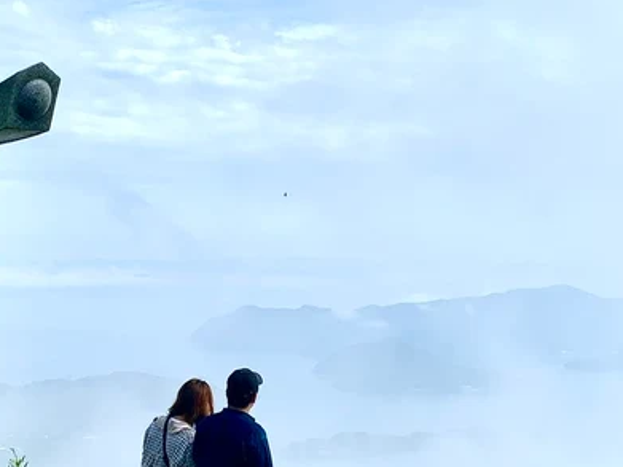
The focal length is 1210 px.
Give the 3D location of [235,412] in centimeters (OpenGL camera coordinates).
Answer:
(-48, -113, -763)

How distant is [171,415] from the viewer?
8.01 meters

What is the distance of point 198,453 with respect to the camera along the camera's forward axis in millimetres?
7670

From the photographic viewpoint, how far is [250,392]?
25.2ft

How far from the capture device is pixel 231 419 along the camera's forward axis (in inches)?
299

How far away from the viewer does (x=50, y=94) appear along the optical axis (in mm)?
5930

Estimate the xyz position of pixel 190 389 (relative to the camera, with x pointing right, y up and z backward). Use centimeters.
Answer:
(-80, -104, -799)

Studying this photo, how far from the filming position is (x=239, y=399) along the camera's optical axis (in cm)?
768

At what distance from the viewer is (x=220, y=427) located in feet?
24.9

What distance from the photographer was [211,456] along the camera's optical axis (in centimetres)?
759

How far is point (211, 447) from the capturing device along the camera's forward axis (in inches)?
299
